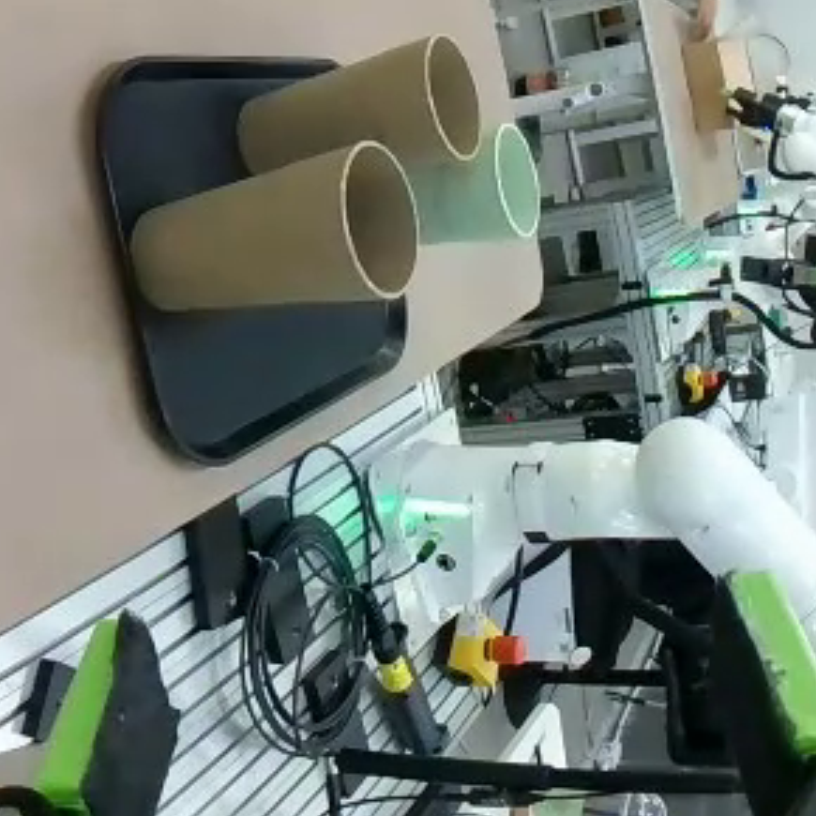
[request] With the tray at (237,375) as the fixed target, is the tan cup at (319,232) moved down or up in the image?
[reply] down
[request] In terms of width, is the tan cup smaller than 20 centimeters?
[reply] yep
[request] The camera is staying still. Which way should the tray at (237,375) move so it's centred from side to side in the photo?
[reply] right
